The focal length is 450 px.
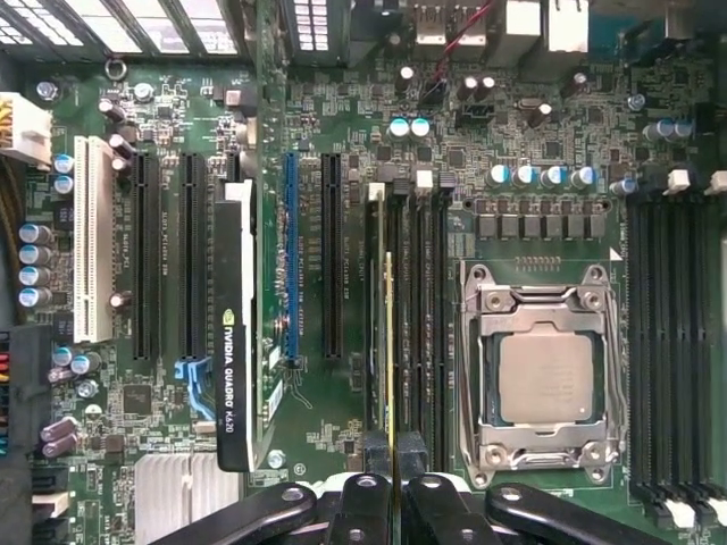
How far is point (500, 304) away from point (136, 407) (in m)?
0.168

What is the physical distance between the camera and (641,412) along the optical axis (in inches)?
8.24

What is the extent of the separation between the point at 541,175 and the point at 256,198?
13.9 cm

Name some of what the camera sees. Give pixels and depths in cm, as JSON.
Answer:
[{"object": "graphics card", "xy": [234, 330], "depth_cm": 13.3}, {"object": "processor socket", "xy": [544, 380], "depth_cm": 20.3}]

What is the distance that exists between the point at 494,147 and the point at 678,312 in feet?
0.383

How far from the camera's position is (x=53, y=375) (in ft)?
0.605

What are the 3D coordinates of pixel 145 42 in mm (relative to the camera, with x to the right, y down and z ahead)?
(-90, -99, 186)

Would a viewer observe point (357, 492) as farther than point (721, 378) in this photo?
No

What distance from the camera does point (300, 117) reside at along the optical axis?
0.205m

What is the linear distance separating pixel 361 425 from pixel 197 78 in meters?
0.174

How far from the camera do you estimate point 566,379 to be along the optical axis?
0.667 feet

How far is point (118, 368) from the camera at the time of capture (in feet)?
0.651

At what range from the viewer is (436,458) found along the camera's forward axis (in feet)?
0.663

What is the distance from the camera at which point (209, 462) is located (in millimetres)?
191

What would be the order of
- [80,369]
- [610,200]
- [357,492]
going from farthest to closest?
[610,200] → [80,369] → [357,492]

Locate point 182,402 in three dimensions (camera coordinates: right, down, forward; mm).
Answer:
(-80, 55, 200)

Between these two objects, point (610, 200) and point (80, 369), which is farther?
point (610, 200)

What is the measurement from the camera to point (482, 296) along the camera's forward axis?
0.669 feet
